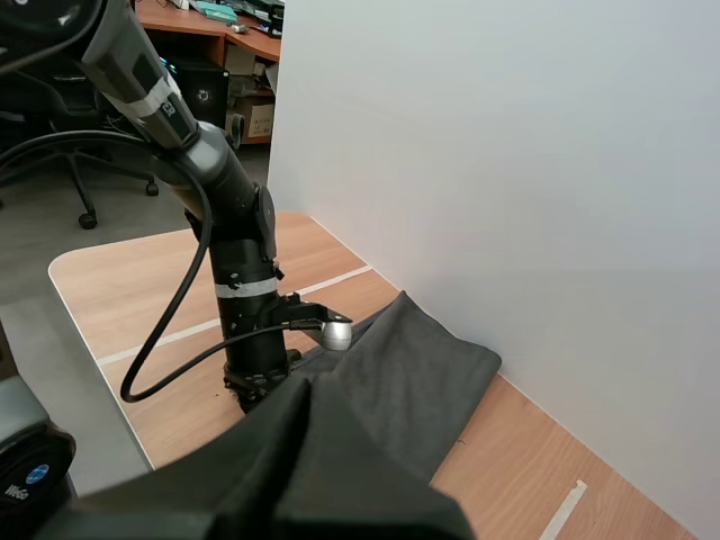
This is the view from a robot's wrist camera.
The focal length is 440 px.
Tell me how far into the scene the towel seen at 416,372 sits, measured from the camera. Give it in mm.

583 mm

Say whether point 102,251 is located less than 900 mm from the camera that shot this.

yep

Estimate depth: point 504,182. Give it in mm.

558 mm

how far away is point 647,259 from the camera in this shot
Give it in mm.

465 mm

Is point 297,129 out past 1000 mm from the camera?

nope

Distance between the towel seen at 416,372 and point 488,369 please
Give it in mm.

112 mm

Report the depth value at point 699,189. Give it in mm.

417 mm

